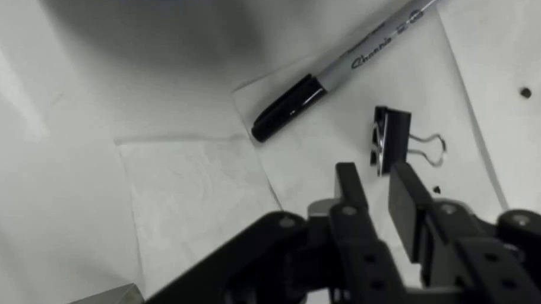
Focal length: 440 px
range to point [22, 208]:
30.8 centimetres
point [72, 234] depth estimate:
30.4 centimetres
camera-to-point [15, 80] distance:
28.0 centimetres
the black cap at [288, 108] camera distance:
23.5 centimetres
